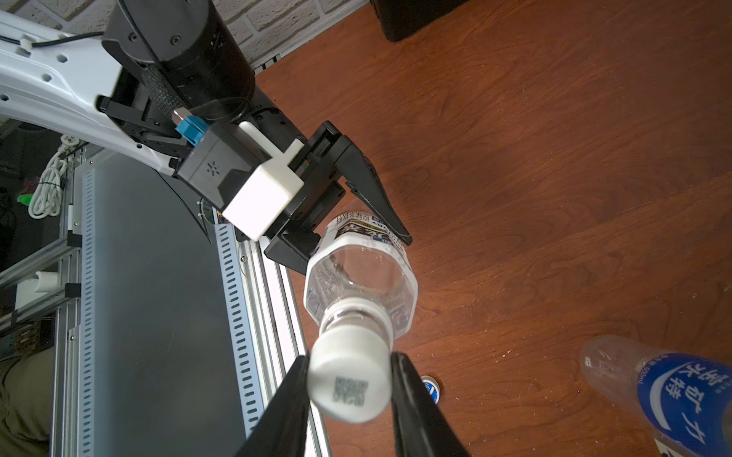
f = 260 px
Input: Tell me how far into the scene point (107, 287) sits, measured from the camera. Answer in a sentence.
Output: Seen from the camera, point (107, 287) lies at a depth of 21.7in.
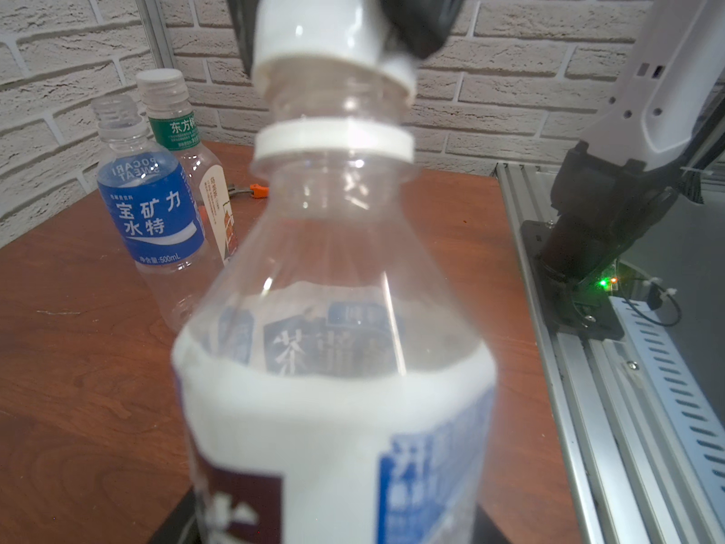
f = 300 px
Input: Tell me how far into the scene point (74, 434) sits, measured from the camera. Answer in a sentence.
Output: Seen from the camera, point (74, 434) lies at a depth of 9.6in.
